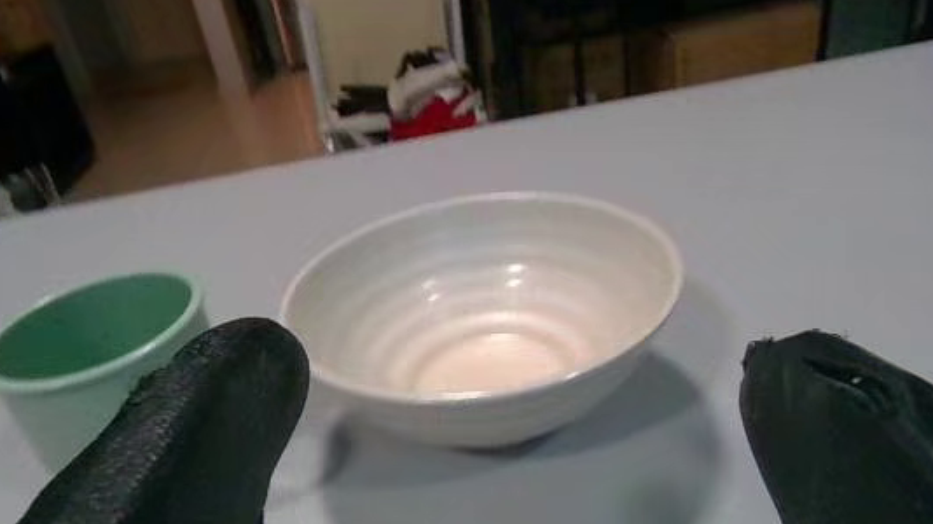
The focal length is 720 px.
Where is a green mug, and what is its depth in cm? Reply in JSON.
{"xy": [53, 397], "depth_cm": 23.0}
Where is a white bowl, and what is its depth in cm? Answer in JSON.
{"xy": [472, 322], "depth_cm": 33.1}
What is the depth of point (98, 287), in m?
0.295
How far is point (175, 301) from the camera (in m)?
0.290
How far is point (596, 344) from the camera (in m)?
0.302
